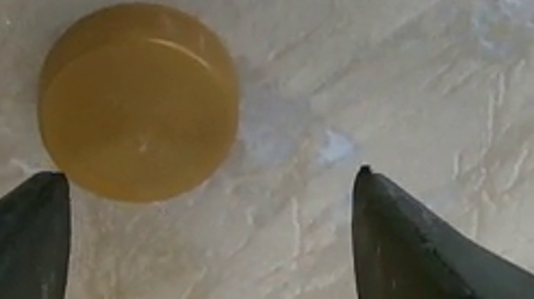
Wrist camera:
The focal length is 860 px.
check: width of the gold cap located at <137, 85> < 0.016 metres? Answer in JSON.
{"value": false}
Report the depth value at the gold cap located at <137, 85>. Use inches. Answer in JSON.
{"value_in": 6.4}
